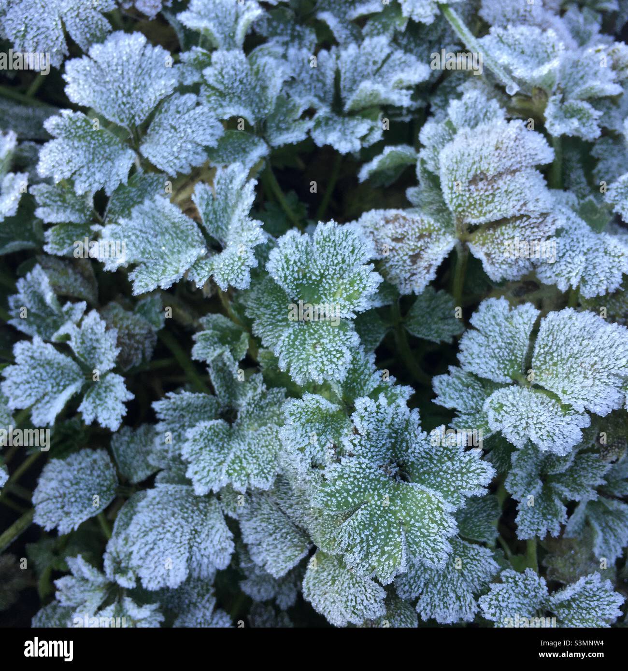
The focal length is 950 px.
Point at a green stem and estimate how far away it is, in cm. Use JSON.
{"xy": [478, 48], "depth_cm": 32.7}
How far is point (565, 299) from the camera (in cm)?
32.6
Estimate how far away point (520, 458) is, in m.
0.30
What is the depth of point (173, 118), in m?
0.32
